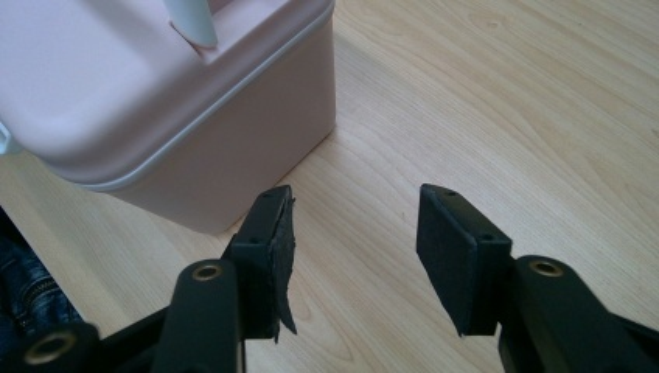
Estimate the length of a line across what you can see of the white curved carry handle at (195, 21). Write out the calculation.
True size ≈ 1.5 cm
Edge pixels: (174, 27), (211, 18)
Size in pixels = √((211 − 174)² + (27 − 18)²) = 38 px
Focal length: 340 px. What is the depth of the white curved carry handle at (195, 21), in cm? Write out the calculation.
Distance = focal length × true size ÷ size in pixels = 340 × 1.5 ÷ 38 = 13.4 cm
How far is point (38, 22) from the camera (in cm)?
14.4
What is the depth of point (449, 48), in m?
0.308
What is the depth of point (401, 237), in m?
0.255
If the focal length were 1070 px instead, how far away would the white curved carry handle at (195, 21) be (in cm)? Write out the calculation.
Distance = focal length × true size ÷ size in pixels = 1070 × 1.5 ÷ 38 = 42.2 cm
